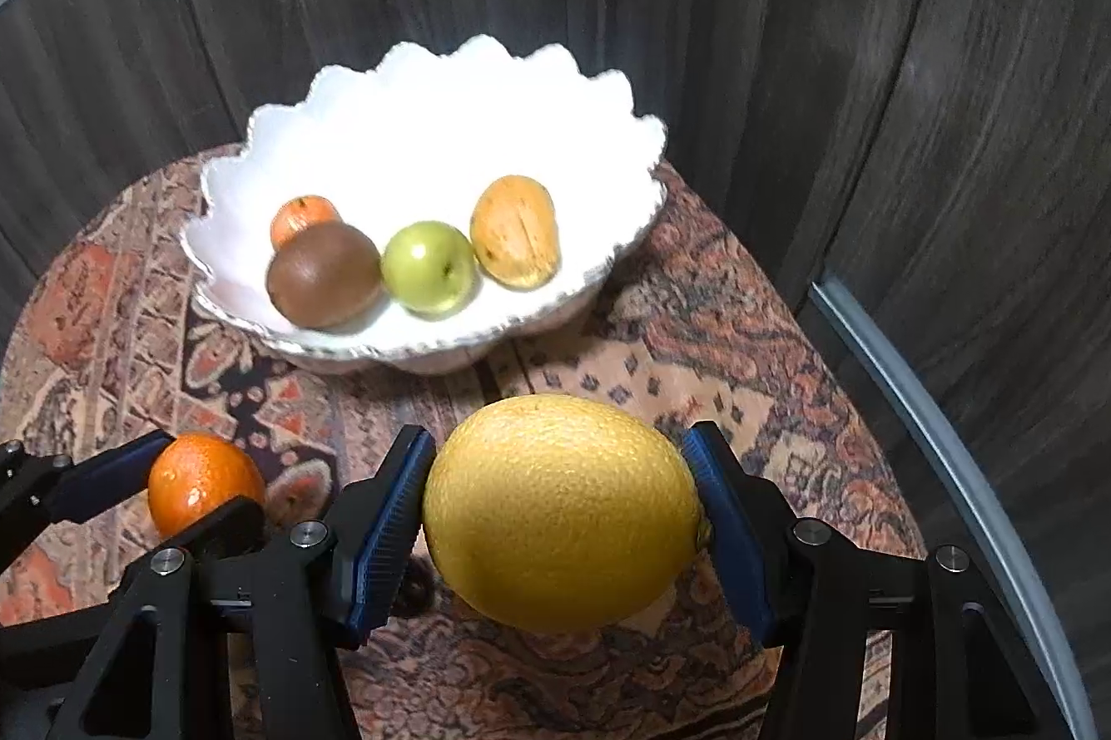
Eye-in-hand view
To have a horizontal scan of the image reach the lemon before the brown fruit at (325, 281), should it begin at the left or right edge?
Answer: right
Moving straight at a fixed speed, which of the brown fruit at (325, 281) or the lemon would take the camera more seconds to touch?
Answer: the brown fruit
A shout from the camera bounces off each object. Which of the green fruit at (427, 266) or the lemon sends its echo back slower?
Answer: the green fruit
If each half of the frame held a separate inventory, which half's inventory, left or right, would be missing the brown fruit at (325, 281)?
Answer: right
